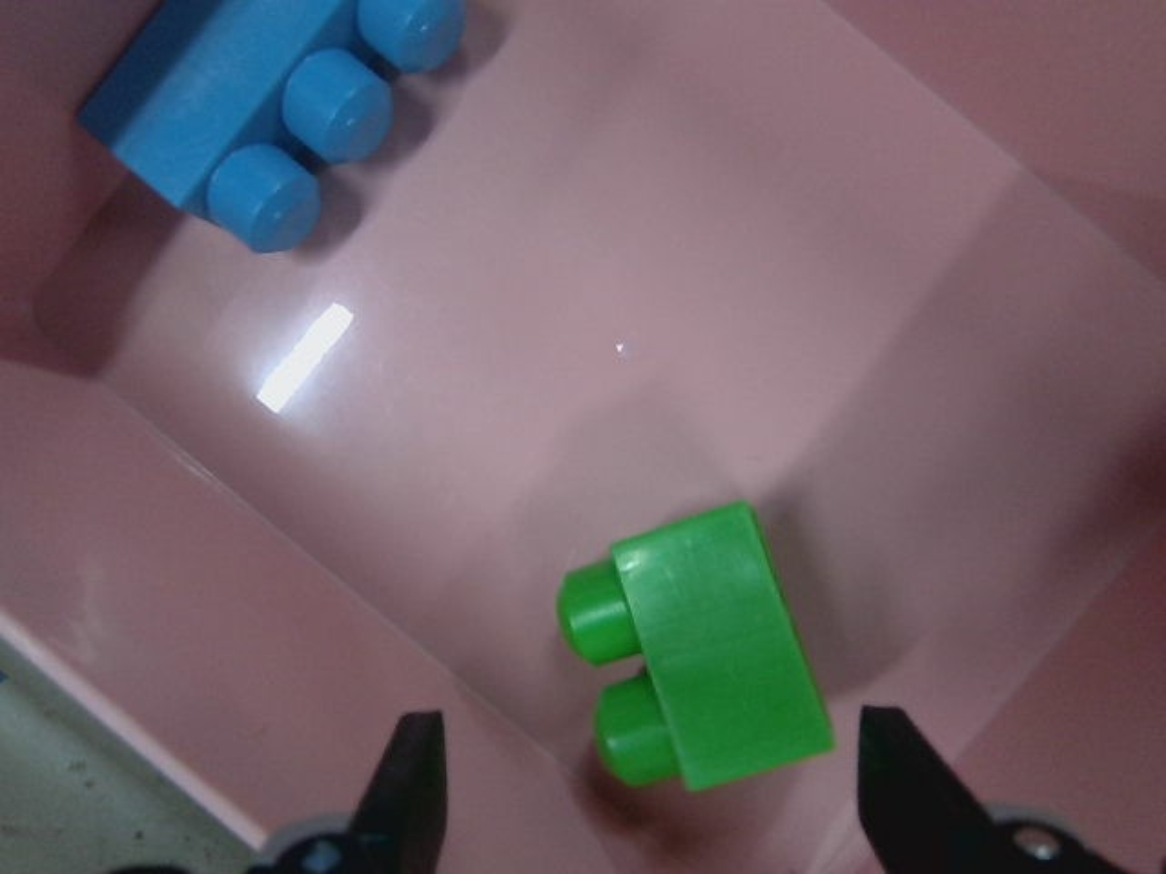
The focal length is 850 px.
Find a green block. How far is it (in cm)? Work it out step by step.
Position in the image: (722, 709)
Edges: (645, 533), (729, 780)
Size in the image = √((729 − 645)² + (780 − 533)²) = 261 px
Physical size ≈ 6.6 cm
Distance from the camera = focal length × physical size / size in the image = 850 × 6.6 / 261 = 21.5 cm
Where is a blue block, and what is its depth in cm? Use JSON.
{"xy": [221, 81], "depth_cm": 22.5}
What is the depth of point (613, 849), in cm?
23.9
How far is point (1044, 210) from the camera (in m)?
0.244
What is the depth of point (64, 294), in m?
0.258
